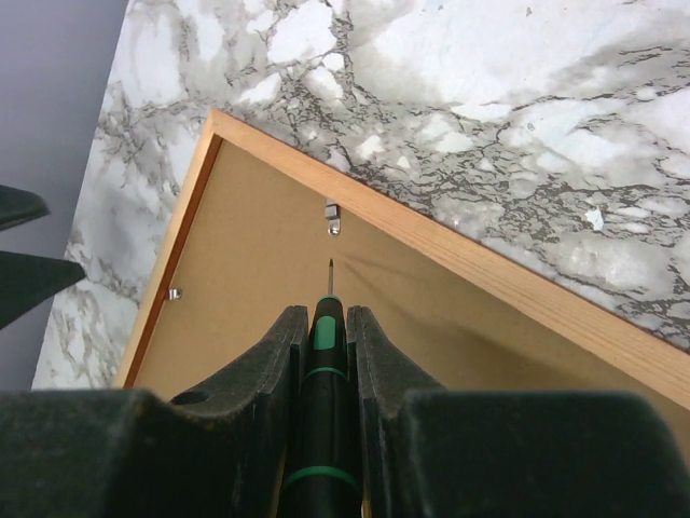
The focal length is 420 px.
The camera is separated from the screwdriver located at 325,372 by 11.1 cm.
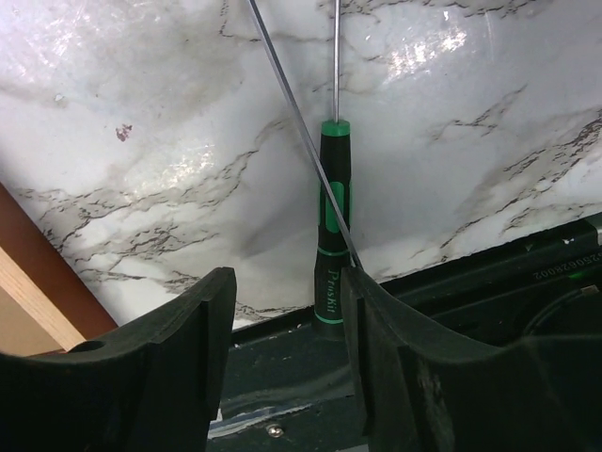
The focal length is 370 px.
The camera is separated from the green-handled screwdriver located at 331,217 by 14.7 cm.
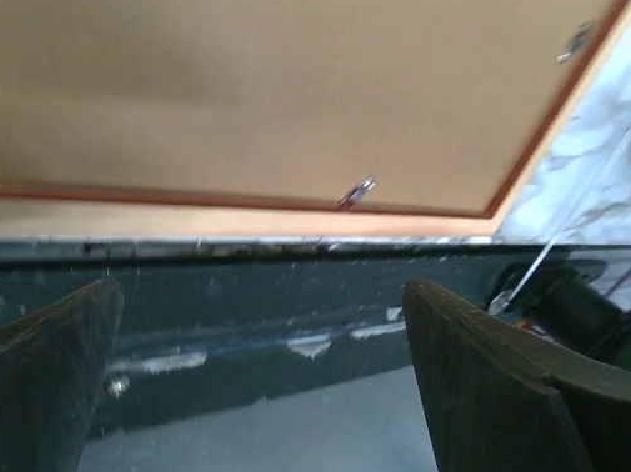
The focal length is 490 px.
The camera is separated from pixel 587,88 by 29.8 cm.
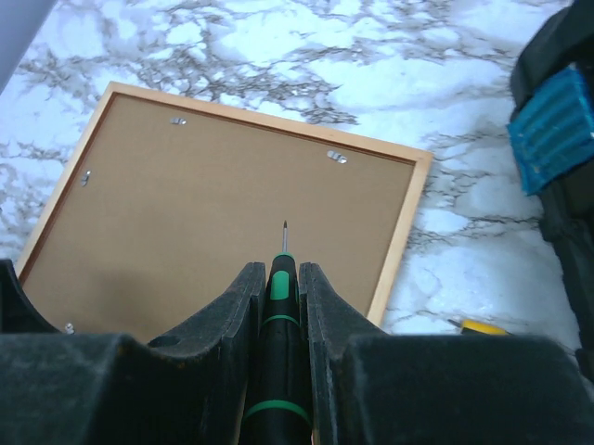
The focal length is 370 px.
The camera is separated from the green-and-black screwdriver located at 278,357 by 9.4 cm.
